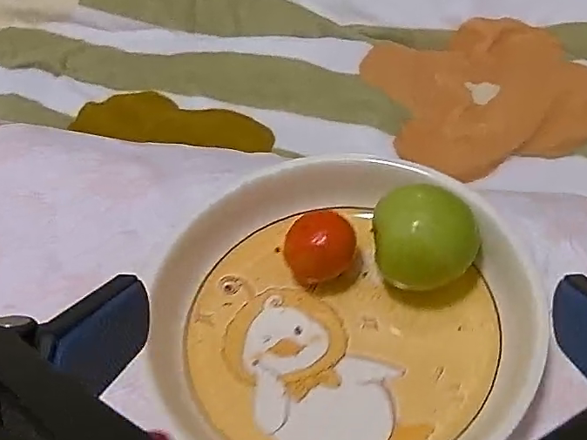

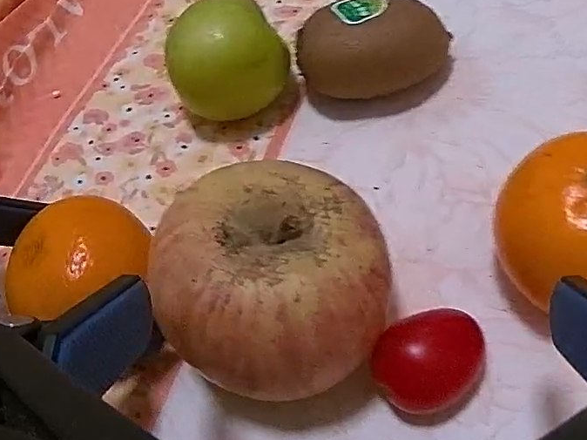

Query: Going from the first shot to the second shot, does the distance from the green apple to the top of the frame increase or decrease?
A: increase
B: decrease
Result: B: decrease
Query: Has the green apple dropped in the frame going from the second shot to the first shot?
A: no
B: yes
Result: B: yes
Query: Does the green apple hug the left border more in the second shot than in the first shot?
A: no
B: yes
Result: B: yes
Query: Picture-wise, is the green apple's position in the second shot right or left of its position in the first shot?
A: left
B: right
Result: A: left
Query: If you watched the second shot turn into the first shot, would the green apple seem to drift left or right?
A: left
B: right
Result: B: right
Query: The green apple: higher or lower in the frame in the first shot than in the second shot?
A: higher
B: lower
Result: B: lower
